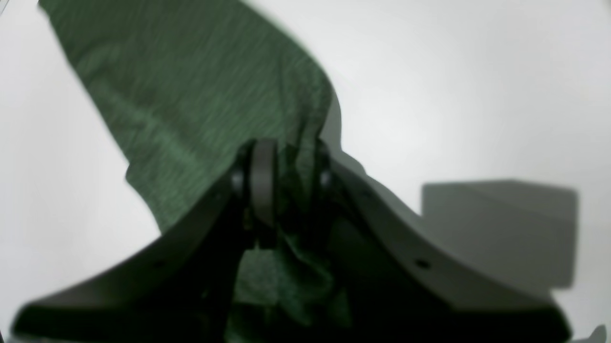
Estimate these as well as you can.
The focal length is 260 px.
How far from the camera would you say the white table near (453, 85) is? (in centimetres)
around 11.1 centimeters
Is the surface at (193, 221) at a shallower depth than the surface at (92, 85)? Answer yes or no.
yes
closest to cam between the surface at (68, 253) and the surface at (200, 136)?
the surface at (200, 136)
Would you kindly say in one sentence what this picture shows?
It shows a close-up of a dark gripper over a crumpled dark green cloth on a white surface.
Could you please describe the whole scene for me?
A piece of dark green fabric with pale stitching along its edge lies across a plain white surface, running from the upper left down to the bottom. The dark, blurry jaws of a gripper reach in from the bottom, over the fabric. A grey shadow or patch lies on the white surface at the right.
Give the range difference of the surface at (10, 300) relative to the surface at (577, 83). (in centimetres)
around 20.2 centimeters
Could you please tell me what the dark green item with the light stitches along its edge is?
It is a piece of fabric.
